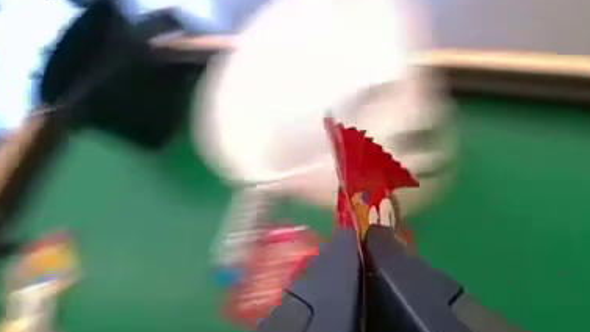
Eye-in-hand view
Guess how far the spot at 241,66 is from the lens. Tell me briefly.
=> Looks like 35.7 cm.
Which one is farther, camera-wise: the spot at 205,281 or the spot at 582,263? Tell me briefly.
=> The farther one is the spot at 205,281.
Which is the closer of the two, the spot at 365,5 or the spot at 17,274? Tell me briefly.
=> The spot at 365,5 is nearer.
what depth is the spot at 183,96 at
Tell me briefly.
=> The depth is 53.6 cm.
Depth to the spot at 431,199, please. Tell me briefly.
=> The depth is 35.5 cm.
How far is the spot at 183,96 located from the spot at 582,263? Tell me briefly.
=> Looks like 39.8 cm.
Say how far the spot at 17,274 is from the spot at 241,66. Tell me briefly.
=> Approximately 41.9 cm.
